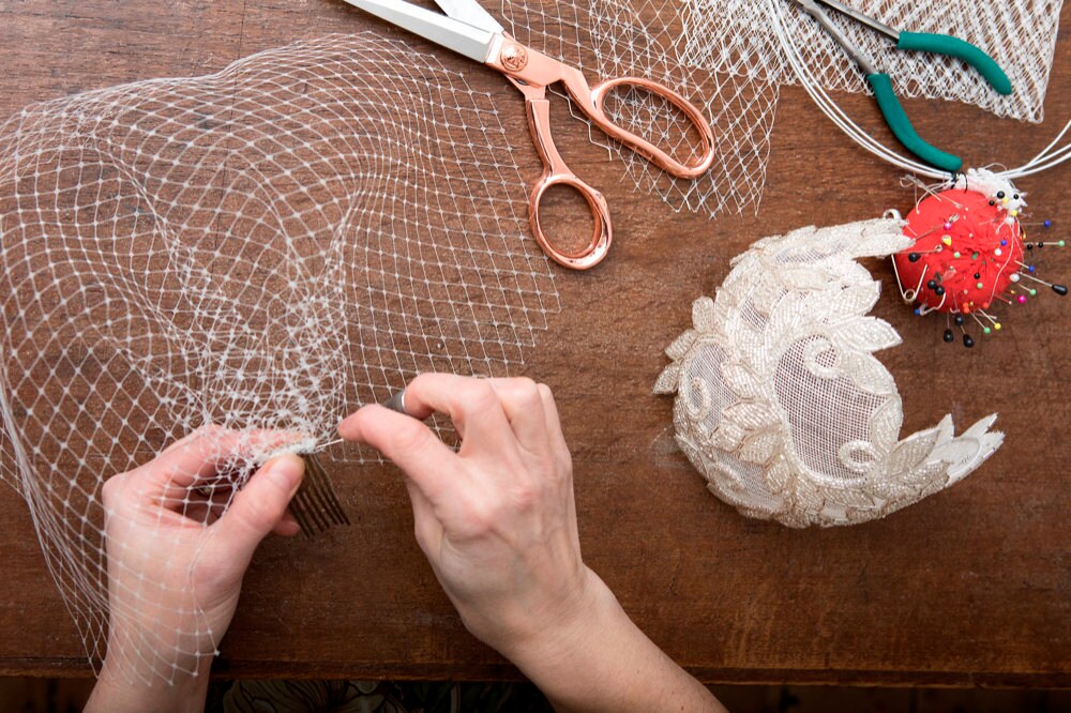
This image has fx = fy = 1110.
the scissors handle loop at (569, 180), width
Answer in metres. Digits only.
0.034
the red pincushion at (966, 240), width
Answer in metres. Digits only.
0.065
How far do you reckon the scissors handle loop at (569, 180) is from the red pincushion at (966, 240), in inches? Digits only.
8.0
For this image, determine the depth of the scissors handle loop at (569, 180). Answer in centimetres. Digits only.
57.2
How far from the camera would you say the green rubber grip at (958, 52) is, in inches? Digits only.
23.7
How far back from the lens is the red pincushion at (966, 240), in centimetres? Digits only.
55.6
